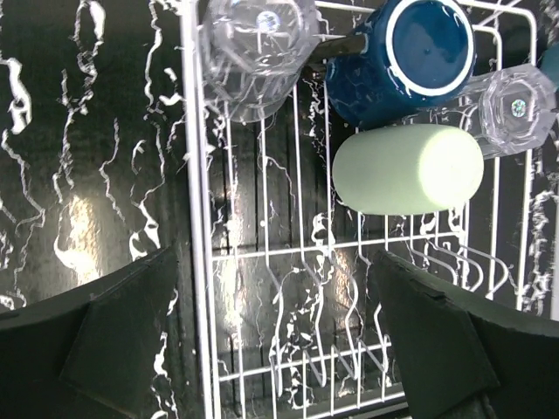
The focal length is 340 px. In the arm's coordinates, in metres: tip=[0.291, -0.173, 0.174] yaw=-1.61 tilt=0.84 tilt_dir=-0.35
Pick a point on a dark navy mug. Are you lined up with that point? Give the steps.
Dark navy mug: pixel (414, 65)
Where the gripper would land if lowered vertically: (218, 219)
Offset right in the picture ≈ 0.118 m
Offset up in the picture ≈ 0.116 m
Picture right, in the arm's axes = (cos(yaw), sin(yaw)) = (cos(-1.61), sin(-1.61)) = (-0.039, -0.999)
Picture up, in the arm's axes = (-sin(yaw), cos(yaw)) = (0.999, -0.039)
Move = offset right · picture right + offset up · picture up = 0.118 · (-0.039, -0.999) + 0.116 · (0.999, -0.039) = (0.111, -0.122) m
New position = tip + move = (0.291, -0.173) + (0.111, -0.122) = (0.402, -0.295) m
Distance to move = √(0.111² + (-0.122)²) = 0.165 m
Lined up (within 0.02 m)? 0.165 ≥ 0.02, so no
